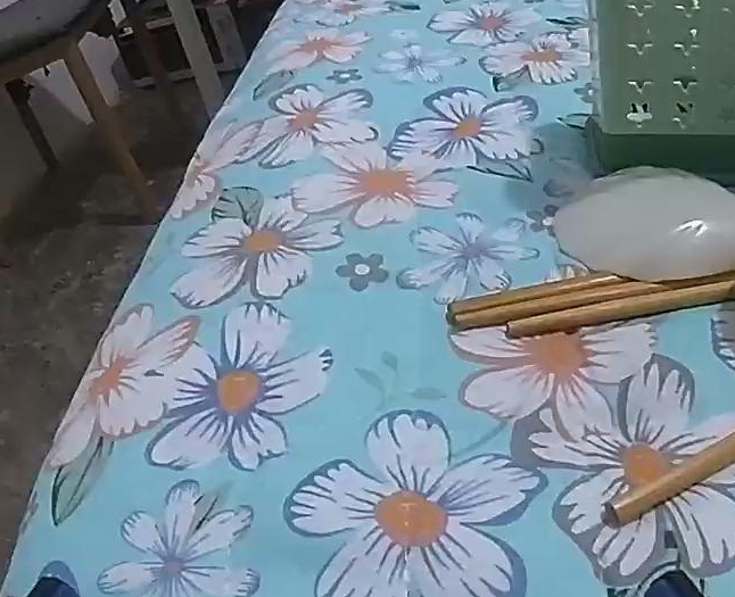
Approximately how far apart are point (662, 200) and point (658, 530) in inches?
5.03

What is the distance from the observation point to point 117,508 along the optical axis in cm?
20.1

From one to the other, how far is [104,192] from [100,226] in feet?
0.420

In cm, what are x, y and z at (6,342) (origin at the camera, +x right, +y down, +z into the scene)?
(-62.2, 6.1, 109.1)

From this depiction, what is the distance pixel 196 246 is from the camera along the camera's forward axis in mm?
296

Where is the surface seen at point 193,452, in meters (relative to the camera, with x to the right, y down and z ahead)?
(-0.055, 0.048, 0.214)

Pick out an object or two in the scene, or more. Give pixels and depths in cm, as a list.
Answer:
- pale green rice paddle (657,221): 23.6 cm

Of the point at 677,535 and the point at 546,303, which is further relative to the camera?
the point at 546,303

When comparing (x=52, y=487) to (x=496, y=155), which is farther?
(x=496, y=155)

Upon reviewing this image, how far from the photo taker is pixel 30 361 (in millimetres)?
1042

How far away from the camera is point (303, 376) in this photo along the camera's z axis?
0.746ft

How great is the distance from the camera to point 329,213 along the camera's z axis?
11.32 inches

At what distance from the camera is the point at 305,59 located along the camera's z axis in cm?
40.3

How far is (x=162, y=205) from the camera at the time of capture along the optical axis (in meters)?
1.282

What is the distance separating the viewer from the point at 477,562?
169 mm

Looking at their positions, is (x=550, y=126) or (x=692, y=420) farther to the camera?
(x=550, y=126)

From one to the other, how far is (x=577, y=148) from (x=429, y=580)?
208 millimetres

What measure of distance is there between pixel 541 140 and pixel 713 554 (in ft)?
0.671
